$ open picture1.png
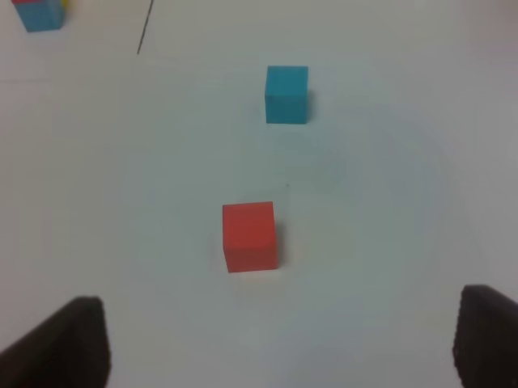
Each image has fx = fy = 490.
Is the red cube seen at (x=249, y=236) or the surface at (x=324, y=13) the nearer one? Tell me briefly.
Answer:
The red cube seen at (x=249, y=236) is in front.
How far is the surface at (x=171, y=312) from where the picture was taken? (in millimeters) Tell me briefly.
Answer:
Roughly 374 mm.
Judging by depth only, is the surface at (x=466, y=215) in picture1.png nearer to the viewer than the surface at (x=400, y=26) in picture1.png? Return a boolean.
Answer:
True
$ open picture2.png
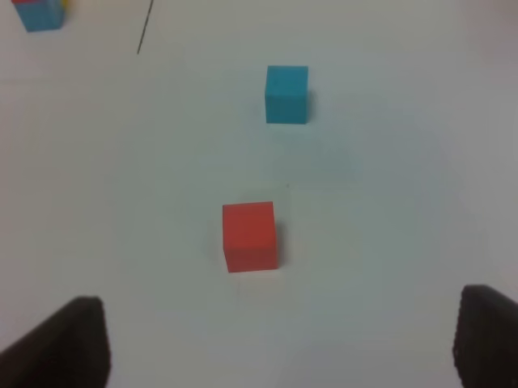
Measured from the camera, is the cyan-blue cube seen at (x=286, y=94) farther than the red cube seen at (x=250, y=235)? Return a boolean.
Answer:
True
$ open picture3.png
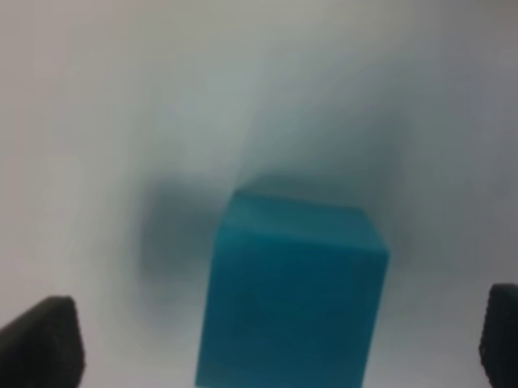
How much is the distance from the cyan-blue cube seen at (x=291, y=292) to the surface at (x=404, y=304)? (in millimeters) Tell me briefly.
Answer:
I get 55 mm.
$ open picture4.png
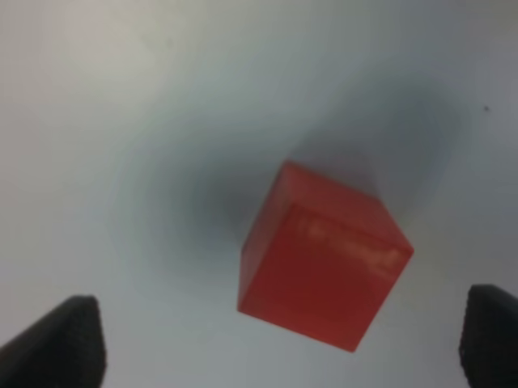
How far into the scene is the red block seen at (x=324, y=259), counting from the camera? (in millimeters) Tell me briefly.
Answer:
I'd estimate 139 mm.
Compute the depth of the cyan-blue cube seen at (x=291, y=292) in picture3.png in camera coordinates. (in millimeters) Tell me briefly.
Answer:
Looks like 113 mm.
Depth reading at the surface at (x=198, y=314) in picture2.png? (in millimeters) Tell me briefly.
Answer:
I'd estimate 372 mm.
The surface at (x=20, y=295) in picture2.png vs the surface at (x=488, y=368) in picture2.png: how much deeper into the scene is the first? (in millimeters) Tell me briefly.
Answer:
Approximately 288 mm.
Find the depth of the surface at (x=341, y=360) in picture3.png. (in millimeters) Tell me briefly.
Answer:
About 114 mm.
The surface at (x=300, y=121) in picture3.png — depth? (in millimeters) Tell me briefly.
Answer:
Estimated at 144 mm.
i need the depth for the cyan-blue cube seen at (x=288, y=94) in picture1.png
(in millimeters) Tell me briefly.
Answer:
457 mm.
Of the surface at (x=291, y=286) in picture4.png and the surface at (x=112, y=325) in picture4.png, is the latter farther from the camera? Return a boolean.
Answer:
True
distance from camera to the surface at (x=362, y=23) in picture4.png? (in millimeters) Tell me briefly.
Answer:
About 157 mm.
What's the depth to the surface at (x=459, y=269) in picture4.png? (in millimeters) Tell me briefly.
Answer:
Roughly 184 mm from the viewpoint.
